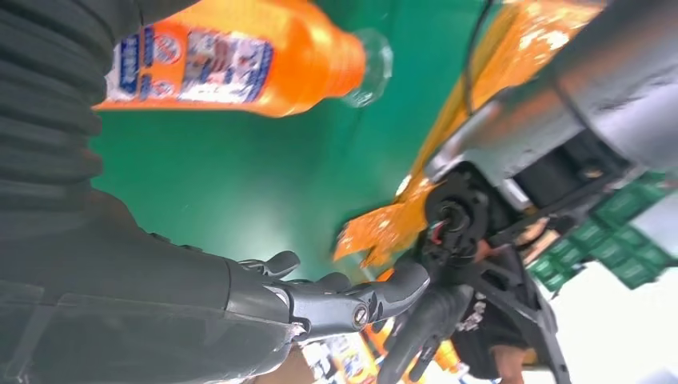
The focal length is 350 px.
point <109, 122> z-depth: 25 cm
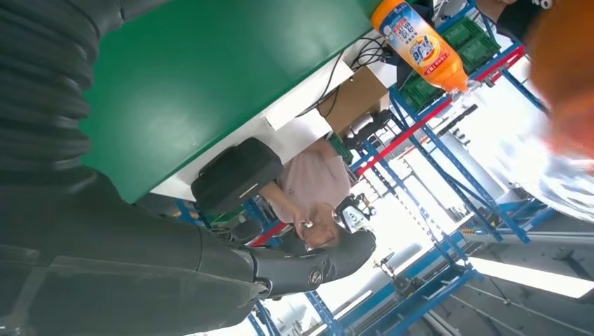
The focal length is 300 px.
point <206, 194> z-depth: 89 cm
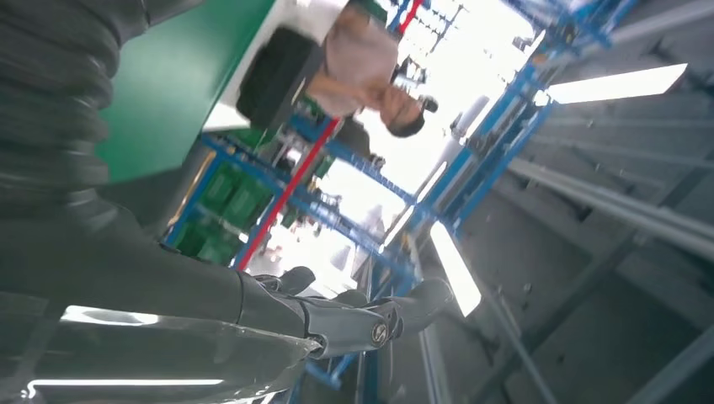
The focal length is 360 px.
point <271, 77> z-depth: 90 cm
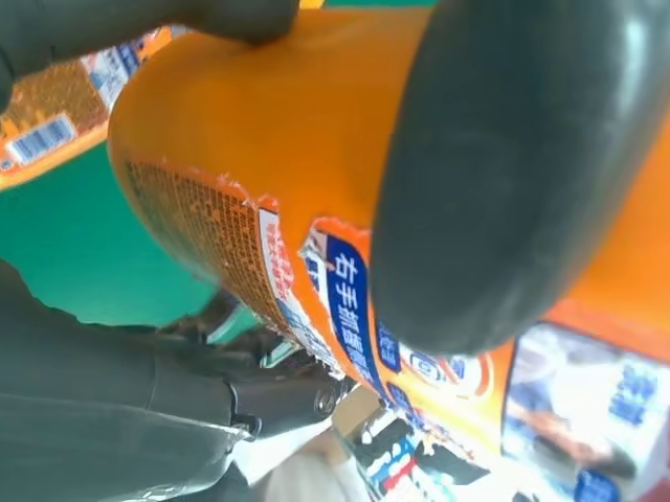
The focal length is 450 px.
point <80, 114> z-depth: 22 cm
